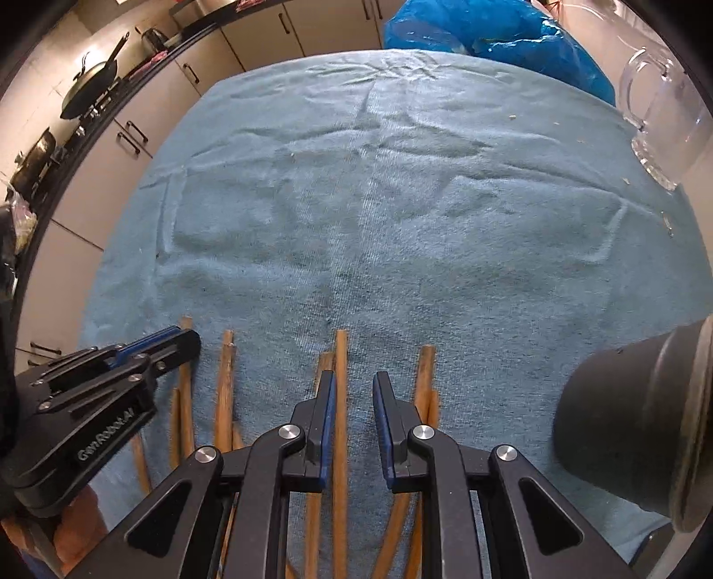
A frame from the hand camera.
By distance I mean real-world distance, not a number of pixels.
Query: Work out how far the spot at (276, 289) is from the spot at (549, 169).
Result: Approx. 216 millimeters
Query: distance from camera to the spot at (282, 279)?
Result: Approx. 160 millimeters
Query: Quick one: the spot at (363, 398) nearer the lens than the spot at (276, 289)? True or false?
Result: True
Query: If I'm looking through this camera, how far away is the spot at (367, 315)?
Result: Approx. 144 millimeters
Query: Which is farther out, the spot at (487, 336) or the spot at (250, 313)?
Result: The spot at (250, 313)
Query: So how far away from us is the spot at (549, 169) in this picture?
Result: Approx. 146 millimeters
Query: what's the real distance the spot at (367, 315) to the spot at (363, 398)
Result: Approx. 43 millimeters
